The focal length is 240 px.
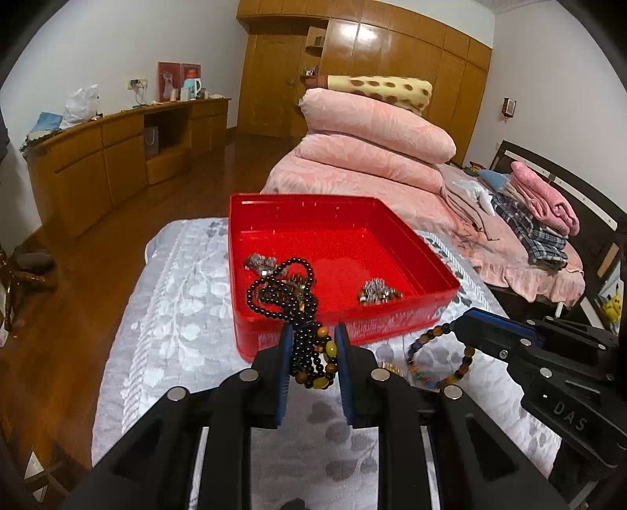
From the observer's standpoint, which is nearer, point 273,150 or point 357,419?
point 357,419

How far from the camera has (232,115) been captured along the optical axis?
308.3 centimetres

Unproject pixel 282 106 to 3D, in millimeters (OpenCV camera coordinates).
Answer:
(-474, -2451, 3062)

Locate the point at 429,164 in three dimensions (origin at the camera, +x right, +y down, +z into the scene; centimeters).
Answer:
(50.1, -44.4, 88.7)

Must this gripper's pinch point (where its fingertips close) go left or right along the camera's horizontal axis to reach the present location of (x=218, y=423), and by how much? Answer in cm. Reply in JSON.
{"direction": "left", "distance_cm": 2.7}

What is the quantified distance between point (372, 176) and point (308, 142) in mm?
289

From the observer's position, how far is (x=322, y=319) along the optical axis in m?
0.187

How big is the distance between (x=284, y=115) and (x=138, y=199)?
272.3 cm

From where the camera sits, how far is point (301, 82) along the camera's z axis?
2778 mm

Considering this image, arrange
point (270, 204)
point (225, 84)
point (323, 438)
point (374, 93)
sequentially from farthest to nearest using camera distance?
point (225, 84)
point (374, 93)
point (270, 204)
point (323, 438)

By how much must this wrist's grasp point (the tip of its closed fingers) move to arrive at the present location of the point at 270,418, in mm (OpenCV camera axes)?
(-13, 12, -67)

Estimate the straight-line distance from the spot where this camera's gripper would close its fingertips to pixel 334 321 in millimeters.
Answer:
66

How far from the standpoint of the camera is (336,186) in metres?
0.772

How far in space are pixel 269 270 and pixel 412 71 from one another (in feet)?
11.331

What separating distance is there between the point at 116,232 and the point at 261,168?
141.0 centimetres

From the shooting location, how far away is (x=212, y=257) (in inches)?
12.25

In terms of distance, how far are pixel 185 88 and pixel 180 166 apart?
742 mm

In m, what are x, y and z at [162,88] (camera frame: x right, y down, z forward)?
(-1.442, -1.707, 1.461)

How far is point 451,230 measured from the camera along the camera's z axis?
76.9cm

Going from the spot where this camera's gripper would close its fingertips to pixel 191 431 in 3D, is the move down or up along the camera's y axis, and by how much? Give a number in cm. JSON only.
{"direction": "down", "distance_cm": 1.7}

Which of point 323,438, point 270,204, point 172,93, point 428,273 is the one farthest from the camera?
point 172,93

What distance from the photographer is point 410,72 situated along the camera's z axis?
7.178 feet

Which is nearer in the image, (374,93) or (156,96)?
(374,93)

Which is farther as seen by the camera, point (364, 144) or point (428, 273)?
point (364, 144)

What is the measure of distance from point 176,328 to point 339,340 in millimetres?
192

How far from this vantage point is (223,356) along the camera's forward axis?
0.681ft

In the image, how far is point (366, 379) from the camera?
0.078m
